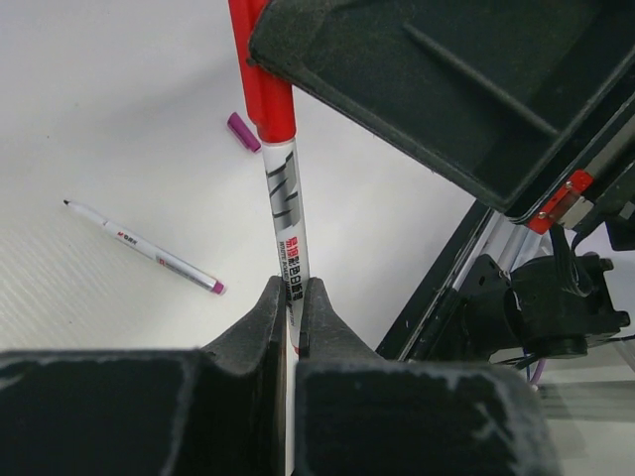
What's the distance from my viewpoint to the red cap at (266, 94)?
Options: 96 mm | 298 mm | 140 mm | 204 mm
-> 96 mm
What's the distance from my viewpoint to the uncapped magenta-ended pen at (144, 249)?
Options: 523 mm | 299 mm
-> 299 mm
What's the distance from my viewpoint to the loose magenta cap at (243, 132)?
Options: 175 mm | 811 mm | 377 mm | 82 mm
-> 377 mm
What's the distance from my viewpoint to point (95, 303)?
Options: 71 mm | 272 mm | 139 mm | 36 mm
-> 272 mm
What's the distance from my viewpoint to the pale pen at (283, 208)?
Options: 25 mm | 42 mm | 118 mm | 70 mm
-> 118 mm
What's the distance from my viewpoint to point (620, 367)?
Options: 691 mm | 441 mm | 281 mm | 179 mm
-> 691 mm
